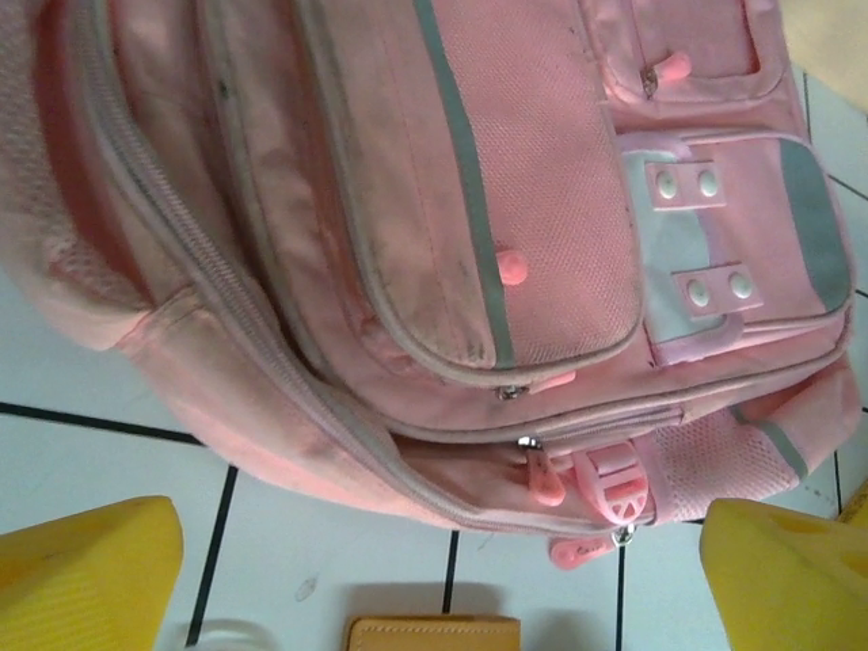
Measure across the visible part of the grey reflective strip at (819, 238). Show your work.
Physical span ≈ 10.3 cm
Edges: (795, 143), (838, 307)
Span in pixels = √((838 - 795)² + (307 - 143)²) = 170 px
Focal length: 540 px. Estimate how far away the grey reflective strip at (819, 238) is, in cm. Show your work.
Distance from the camera = focal length · physical span / span in pixels = 540 · 10.3 / 170 = 32.7 cm
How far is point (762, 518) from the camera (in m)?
0.081
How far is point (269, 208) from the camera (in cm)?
18.1
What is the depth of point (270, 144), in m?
0.183
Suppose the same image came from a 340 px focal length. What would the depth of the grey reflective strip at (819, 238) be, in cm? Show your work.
Distance from the camera = focal length · physical span / span in pixels = 340 · 10.3 / 170 = 20.6 cm
